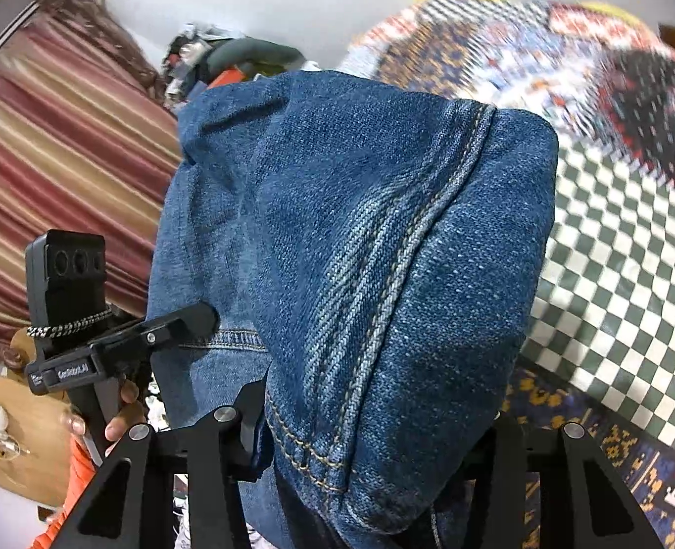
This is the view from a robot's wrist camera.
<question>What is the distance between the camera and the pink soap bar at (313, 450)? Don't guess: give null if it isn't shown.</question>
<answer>null</answer>
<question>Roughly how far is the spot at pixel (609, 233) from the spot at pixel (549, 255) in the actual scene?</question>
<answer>It comes to 2.2 inches.</answer>
